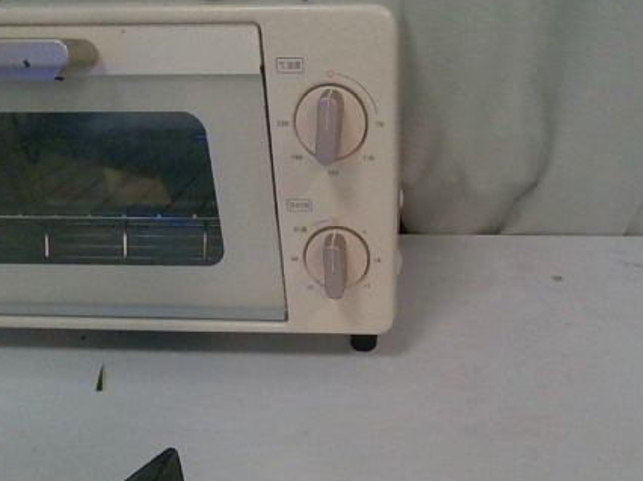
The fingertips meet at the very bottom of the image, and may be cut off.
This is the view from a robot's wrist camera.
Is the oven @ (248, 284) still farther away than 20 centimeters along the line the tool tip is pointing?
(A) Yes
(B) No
(A)
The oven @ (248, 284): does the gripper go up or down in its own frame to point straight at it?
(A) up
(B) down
(B)
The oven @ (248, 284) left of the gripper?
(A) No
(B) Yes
(B)
